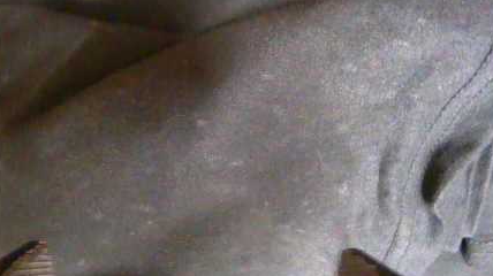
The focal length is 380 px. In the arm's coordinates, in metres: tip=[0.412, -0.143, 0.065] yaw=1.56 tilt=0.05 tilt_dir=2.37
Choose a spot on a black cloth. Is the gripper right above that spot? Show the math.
Black cloth: pixel (215, 113)
Going straight down, the gripper lands at: (189, 176)
Gap right in the picture ~ 0.009 m
Gap up in the picture ~ 0.024 m
Picture right, in the arm's axes = (cos(yaw), sin(yaw)) = (cos(1.56), sin(1.56)) = (0.011, 1.000)
Picture up, in the arm's axes = (-sin(yaw), cos(yaw)) = (-1.000, 0.011)
Move = gap right * picture right + gap up * picture up = 0.009 * (0.011, 1.000) + 0.024 * (-1.000, 0.011) = (-0.024, 0.009) m
Goal = tip + move = (0.412, -0.143) + (-0.024, 0.009) = (0.388, -0.134) m
Length of the move = sqrt((-0.024)**2 + 0.009**2) = 0.026 m
Lined up (within 0.02 m)? 0.026 >= 0.02, so no
